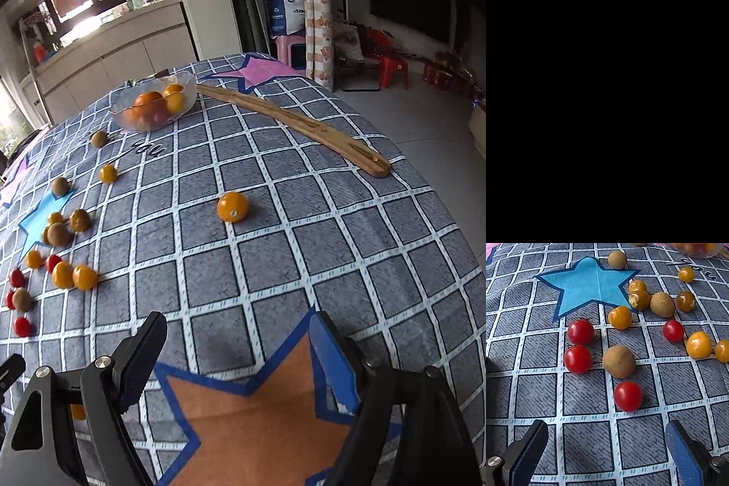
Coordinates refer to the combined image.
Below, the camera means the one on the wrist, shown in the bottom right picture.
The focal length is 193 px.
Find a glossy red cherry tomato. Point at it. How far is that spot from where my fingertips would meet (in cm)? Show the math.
Where the fingertips would meet: pixel (606, 421), depth ≈ 13.1 cm
Glossy red cherry tomato: pixel (628, 396), depth ≈ 12.9 cm
Forward = object depth - fingertip depth = 12.9 - 13.1 = -0.2 cm
Right of the fingertips ≈ 1.5 cm
Down from the fingertips ≈ -1.8 cm
Total distance = √(forward² + right² + down²) = √((-0.2)² + 1.5² + (-1.8)²) = 2.4 cm
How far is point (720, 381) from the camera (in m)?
0.152
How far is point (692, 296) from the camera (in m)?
0.179
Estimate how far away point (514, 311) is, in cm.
19.1
